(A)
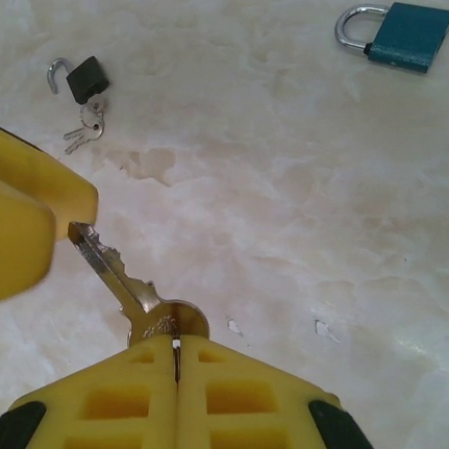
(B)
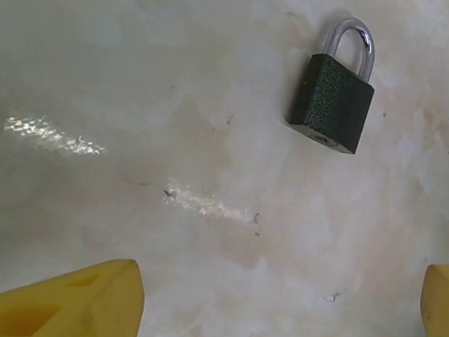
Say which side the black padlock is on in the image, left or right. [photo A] left
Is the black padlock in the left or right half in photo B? right
